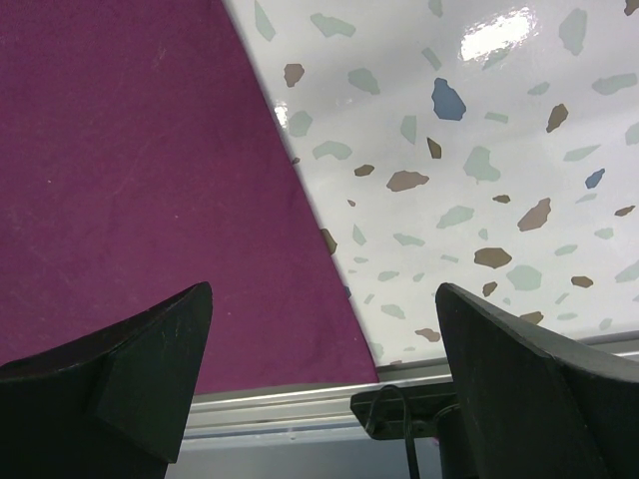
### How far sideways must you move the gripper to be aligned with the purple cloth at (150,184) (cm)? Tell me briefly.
I'd say 9.9 cm left.

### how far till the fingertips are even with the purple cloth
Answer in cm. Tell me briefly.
8.7 cm from the fingertips.

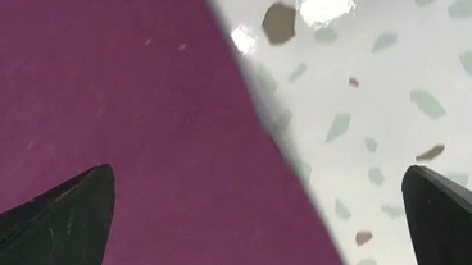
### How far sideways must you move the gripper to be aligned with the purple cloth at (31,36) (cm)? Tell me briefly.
I'd say 10.2 cm left.

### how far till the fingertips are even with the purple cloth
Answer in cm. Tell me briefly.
8.9 cm from the fingertips.

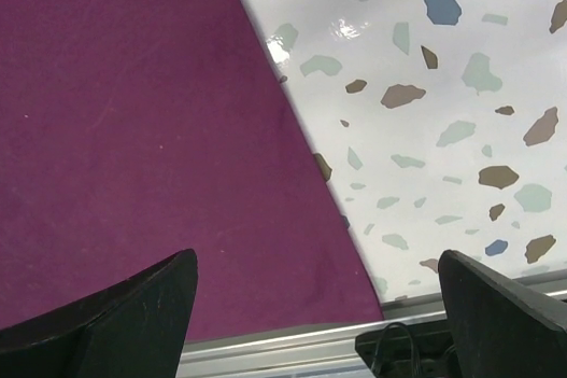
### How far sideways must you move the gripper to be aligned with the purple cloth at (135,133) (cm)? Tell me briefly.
I'd say 10.3 cm left.

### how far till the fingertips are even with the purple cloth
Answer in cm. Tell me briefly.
10.0 cm from the fingertips.

